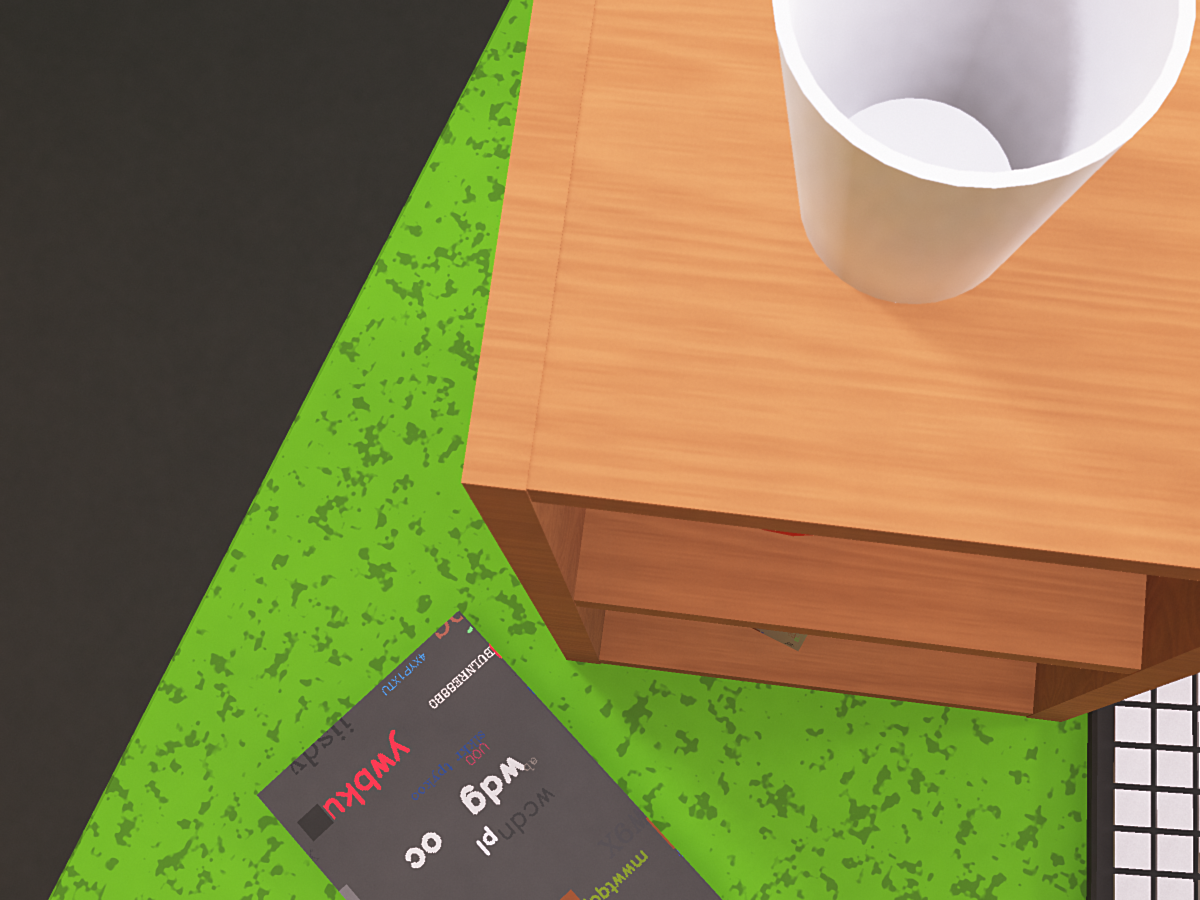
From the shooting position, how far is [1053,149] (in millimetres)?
420

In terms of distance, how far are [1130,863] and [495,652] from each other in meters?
0.308

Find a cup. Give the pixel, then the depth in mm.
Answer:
(959, 118), 456 mm

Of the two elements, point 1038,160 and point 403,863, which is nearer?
point 1038,160

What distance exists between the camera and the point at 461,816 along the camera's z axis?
2.675ft

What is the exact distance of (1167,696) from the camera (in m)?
0.811

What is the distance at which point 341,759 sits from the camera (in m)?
0.824

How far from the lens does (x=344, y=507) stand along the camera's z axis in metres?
0.867

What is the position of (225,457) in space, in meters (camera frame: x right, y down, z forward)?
(-0.329, 0.007, 1.534)

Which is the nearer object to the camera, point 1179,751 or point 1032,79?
point 1032,79

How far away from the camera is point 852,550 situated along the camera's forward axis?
0.635 metres

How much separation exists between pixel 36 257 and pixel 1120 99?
1367 mm

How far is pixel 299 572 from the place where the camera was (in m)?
0.860

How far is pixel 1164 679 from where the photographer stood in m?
0.634

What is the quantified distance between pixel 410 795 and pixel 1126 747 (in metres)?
0.334

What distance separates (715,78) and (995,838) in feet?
1.556

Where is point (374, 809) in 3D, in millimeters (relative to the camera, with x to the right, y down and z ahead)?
(-106, 169, 818)

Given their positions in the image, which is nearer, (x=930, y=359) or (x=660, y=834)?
(x=930, y=359)
